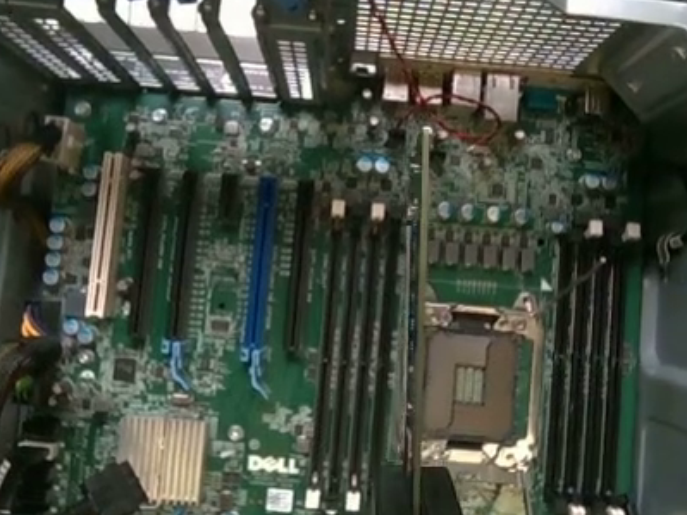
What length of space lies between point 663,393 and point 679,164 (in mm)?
116

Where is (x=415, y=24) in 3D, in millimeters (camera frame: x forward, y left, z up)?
(296, -32, 103)

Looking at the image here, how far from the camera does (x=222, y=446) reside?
362 millimetres

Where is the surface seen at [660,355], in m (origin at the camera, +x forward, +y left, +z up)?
(0.351, -0.166, -0.051)

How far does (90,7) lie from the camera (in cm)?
26.8

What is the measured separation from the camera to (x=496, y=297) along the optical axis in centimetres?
36.7

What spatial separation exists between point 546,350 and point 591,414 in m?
0.040

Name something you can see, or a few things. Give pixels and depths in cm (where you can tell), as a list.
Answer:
- processor socket (477, 379): 36.4 cm
- ram (422, 297)

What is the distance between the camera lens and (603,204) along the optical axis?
369 mm

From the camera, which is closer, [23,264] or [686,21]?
[686,21]

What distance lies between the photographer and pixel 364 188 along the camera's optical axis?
37.0cm

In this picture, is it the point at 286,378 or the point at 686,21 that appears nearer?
the point at 686,21

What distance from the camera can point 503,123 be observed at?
34.7 cm

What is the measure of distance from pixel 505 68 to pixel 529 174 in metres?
0.064

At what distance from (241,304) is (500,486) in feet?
0.551

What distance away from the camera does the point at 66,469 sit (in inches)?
14.17

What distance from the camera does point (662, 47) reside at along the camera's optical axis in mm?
264

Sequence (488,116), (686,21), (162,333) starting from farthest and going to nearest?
(162,333) → (488,116) → (686,21)
